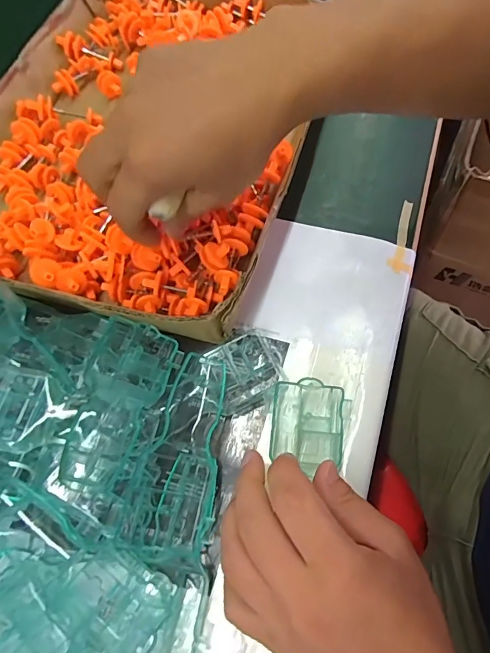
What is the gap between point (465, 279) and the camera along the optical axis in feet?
2.48

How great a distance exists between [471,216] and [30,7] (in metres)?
1.12

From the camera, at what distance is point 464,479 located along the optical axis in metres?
0.37

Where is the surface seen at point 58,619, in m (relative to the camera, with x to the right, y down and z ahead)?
(-0.103, 0.168, 0.239)

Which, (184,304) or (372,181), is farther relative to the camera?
(372,181)

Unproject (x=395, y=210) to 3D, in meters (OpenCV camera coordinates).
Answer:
(0.141, -0.105, 0.356)

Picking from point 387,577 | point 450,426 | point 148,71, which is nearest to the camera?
point 387,577

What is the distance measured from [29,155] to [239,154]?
0.26 metres

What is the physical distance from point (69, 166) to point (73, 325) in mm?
157

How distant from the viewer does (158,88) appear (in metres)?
0.23

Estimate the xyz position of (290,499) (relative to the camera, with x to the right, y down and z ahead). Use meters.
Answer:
(0.025, 0.087, 0.195)

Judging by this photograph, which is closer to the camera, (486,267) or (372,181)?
(372,181)

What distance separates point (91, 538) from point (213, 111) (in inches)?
9.91

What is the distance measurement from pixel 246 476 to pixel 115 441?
98mm

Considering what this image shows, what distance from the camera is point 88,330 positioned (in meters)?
0.34

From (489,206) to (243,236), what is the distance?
1.601ft

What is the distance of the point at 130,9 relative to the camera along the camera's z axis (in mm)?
450

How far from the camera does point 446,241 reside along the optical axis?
2.277 feet

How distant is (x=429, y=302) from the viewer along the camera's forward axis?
0.47 metres

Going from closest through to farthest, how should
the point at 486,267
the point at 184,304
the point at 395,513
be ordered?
the point at 184,304 → the point at 395,513 → the point at 486,267

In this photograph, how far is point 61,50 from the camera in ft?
1.47

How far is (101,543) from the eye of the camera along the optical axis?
0.817ft

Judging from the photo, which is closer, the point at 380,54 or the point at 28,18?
the point at 380,54
